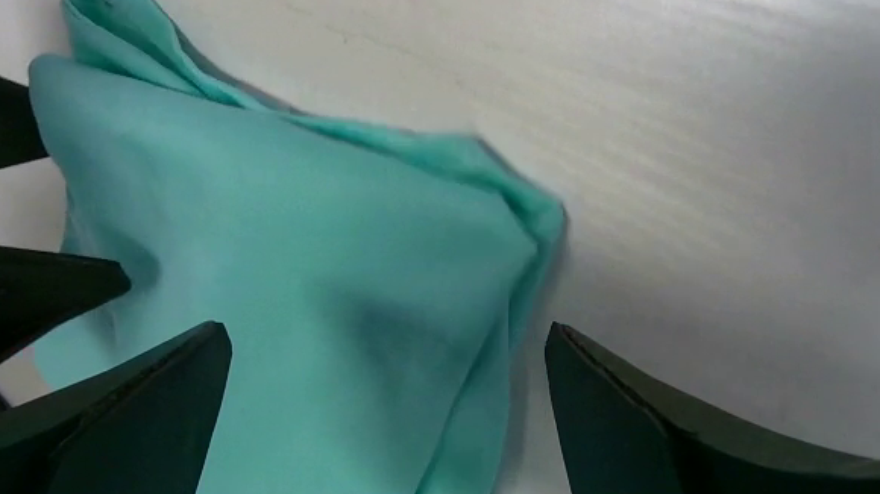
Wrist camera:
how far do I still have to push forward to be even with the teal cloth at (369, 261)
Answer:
3.5cm
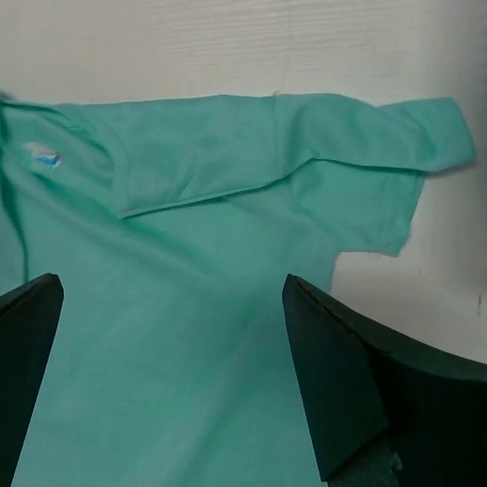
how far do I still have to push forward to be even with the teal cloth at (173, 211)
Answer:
15.2cm
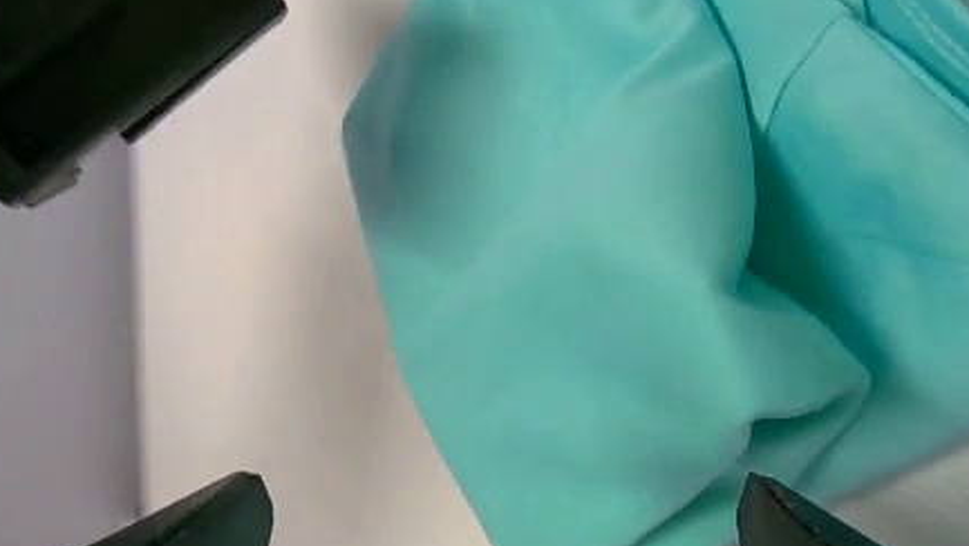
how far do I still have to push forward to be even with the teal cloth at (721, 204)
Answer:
7.9cm
